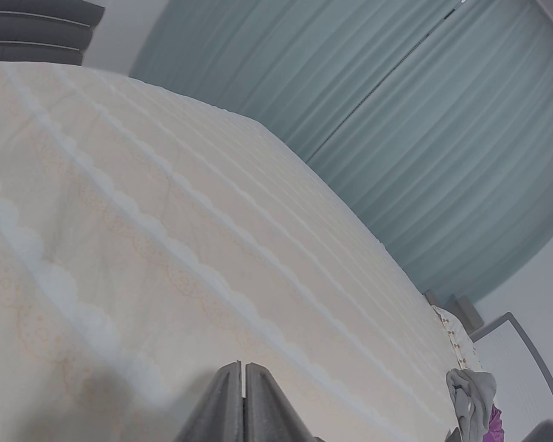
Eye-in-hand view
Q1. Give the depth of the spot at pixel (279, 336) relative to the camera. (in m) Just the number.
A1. 0.150

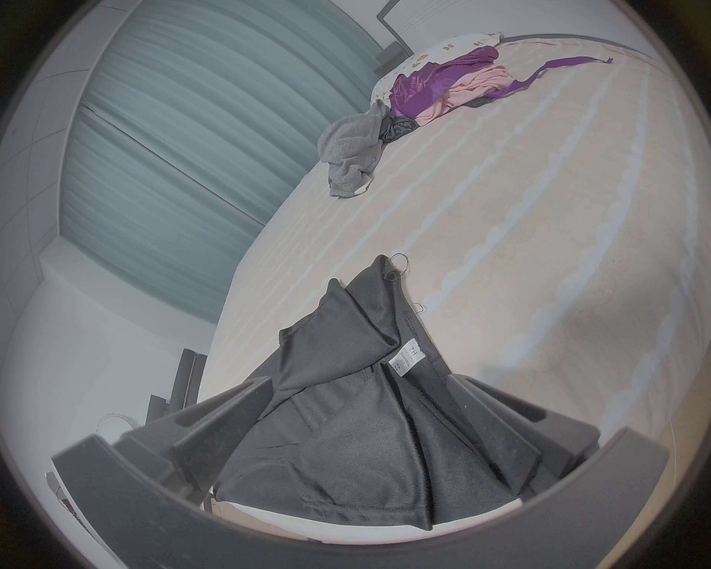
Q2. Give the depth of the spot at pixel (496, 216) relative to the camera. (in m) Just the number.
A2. 0.149

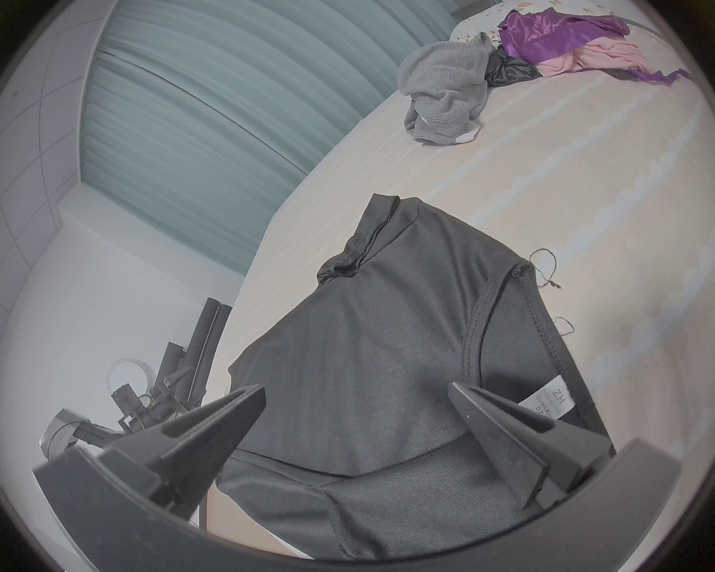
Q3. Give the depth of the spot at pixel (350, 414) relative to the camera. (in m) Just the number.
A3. 0.157

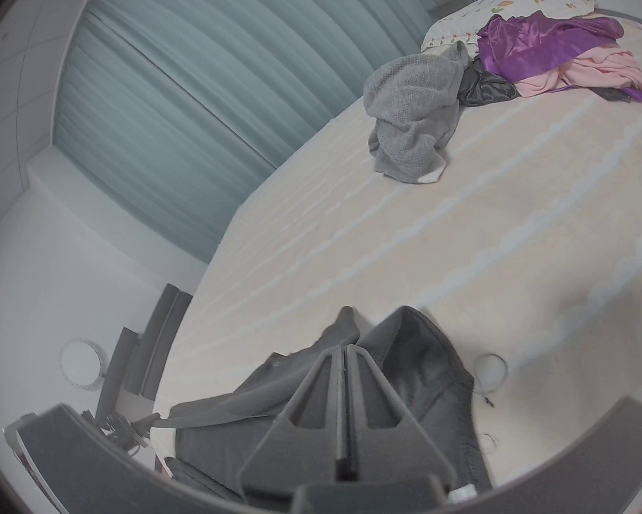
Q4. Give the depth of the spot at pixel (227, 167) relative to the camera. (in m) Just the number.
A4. 1.485

